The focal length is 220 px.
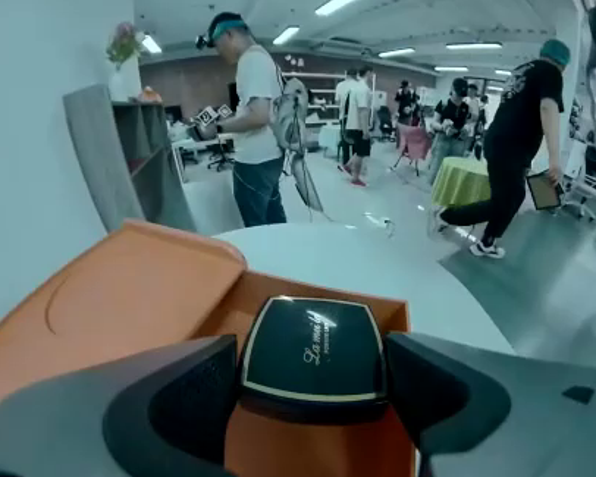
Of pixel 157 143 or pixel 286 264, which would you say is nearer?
pixel 286 264

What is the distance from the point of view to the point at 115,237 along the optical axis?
165 mm

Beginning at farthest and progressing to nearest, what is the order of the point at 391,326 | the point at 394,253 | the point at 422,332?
1. the point at 394,253
2. the point at 422,332
3. the point at 391,326

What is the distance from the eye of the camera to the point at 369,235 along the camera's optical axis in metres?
0.299

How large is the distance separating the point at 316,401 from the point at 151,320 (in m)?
0.095

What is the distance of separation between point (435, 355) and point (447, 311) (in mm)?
148

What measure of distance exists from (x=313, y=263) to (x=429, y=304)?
0.133m

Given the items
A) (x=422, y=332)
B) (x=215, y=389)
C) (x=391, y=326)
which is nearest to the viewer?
(x=215, y=389)

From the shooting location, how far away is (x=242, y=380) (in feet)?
0.293

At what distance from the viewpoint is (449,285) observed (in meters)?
0.211

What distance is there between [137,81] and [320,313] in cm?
160.8

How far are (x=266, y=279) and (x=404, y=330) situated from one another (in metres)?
0.095

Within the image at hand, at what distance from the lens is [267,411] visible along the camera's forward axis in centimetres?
9.0

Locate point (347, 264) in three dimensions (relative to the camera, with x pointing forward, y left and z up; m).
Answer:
(0.252, -0.057, -0.031)

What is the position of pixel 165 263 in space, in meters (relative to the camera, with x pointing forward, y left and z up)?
(0.144, 0.093, -0.018)

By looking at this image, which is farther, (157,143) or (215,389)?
(157,143)

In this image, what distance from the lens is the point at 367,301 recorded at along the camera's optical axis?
0.445 ft

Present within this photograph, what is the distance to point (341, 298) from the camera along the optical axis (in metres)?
0.140

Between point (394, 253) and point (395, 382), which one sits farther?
point (394, 253)

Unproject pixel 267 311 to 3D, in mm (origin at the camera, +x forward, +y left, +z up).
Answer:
(113, 16, -38)

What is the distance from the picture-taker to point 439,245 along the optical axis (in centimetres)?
171.6

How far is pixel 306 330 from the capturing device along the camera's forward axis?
0.104 meters

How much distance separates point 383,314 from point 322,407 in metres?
0.074
